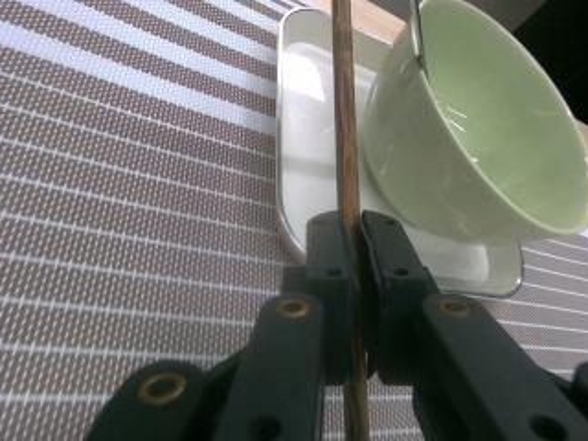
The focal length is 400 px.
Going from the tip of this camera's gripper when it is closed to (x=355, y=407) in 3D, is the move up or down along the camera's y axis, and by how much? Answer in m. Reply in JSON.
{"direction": "down", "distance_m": 0.032}

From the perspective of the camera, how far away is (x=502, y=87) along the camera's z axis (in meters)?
0.21

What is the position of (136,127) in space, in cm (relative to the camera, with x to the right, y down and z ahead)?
(-6.2, -3.7, 16.0)

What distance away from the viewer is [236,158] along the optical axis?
17.6cm

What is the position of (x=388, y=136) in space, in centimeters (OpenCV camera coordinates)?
(4.0, -3.6, 16.8)

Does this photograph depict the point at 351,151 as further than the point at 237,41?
No

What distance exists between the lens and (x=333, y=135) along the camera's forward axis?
206mm

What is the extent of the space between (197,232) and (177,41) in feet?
0.31

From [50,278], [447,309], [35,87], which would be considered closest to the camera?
[447,309]

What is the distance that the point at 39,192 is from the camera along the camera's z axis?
135 millimetres

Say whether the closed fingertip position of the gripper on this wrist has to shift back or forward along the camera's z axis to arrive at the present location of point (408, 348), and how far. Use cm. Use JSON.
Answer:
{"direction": "back", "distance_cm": 3.9}

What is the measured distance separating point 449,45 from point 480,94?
36mm

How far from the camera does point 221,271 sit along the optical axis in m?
0.15

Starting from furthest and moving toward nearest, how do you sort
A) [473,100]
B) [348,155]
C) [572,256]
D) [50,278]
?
[572,256], [473,100], [50,278], [348,155]

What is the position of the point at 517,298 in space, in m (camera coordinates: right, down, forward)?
(0.134, 0.047, 0.233)

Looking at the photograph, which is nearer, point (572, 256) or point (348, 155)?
point (348, 155)

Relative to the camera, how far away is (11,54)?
149mm

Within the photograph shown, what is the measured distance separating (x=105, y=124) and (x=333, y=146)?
0.339 feet

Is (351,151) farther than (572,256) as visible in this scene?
No

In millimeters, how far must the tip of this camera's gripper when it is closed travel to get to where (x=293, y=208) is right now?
66

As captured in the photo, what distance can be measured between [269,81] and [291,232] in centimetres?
8.7

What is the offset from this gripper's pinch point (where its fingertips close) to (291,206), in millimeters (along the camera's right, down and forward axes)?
(-16, -14, 63)

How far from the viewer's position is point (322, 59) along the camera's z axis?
225 mm

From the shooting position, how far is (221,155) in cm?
17.3

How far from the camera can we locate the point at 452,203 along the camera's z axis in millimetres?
157

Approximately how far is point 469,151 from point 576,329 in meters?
0.14
